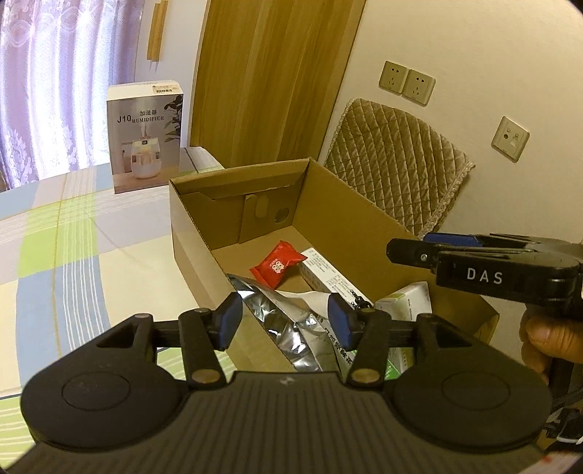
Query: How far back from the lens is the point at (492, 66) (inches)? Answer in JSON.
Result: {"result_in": 17.5}
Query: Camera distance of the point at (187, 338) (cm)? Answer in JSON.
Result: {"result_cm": 7.6}
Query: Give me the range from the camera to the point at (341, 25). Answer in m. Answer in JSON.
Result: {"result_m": 0.649}
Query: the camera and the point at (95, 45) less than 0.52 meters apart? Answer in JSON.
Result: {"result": false}
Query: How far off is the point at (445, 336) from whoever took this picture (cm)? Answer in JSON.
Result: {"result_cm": 7.7}
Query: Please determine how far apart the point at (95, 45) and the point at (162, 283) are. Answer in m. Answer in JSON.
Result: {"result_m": 1.232}
